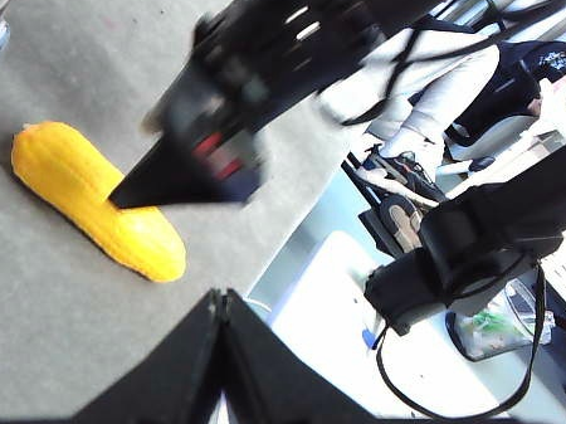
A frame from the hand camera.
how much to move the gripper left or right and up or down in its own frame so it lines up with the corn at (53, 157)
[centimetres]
Move 10.2 cm left and 3.0 cm down.
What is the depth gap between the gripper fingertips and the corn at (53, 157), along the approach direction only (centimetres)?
Close to 21.8 cm.
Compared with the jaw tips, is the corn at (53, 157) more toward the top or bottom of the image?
The corn at (53, 157) is nearer the top of the image than the jaw tips.
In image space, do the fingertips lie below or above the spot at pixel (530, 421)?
The fingertips appear above the spot at pixel (530, 421) in the image.
